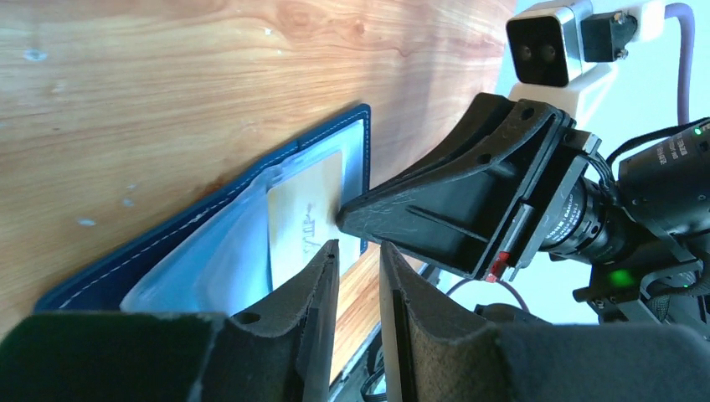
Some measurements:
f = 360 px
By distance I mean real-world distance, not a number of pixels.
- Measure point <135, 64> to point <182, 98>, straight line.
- 1.6 cm
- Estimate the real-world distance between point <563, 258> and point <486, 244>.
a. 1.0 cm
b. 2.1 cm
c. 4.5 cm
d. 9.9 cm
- d
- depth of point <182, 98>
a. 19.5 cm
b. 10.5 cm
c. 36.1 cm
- b
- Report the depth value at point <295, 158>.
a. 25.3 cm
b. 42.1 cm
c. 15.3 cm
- c
